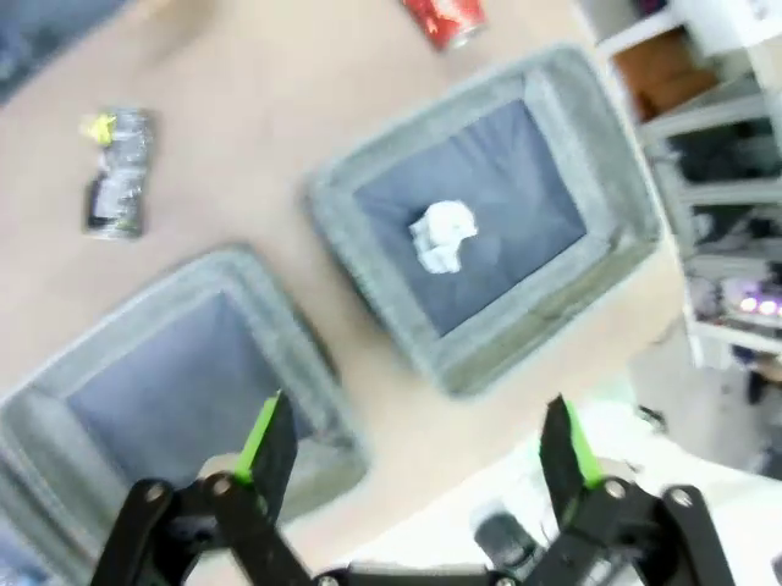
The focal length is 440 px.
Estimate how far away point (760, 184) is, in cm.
100.5
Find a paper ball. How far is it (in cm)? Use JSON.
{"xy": [442, 236], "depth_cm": 35.3}
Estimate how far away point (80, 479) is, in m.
0.328
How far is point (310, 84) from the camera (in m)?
0.360
